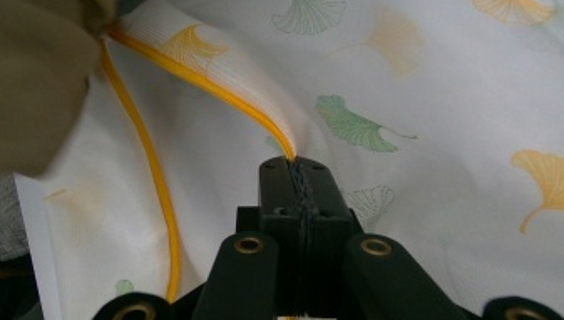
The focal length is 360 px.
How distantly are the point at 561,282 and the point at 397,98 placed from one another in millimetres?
114

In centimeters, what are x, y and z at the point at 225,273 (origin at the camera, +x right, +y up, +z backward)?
(-1.0, -2.0, -6.4)

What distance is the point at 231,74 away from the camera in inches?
6.32

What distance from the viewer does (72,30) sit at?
0.133 metres

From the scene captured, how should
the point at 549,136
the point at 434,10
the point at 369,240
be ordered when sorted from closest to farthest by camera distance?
the point at 369,240 → the point at 549,136 → the point at 434,10

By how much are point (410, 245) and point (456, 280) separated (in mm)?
24

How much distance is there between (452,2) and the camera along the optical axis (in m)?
0.229

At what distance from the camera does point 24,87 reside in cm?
12.3

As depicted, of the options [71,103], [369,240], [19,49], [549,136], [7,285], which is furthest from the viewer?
[7,285]

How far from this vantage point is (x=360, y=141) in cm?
20.5

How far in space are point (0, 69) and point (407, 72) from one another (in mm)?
196

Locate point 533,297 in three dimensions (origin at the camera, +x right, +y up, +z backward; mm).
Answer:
(111, -61, -170)

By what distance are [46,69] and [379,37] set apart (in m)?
0.182

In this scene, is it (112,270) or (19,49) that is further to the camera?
(112,270)

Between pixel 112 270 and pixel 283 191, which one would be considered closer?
pixel 283 191

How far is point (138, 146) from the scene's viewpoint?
0.222 meters

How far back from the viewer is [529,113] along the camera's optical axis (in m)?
0.199

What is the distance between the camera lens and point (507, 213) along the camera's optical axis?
18.3 centimetres

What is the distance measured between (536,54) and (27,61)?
0.247 meters

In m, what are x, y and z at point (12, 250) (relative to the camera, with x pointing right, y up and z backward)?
(-0.254, -0.085, -0.321)

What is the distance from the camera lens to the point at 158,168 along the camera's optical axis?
215 millimetres

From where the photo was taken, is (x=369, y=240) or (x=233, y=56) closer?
(x=369, y=240)
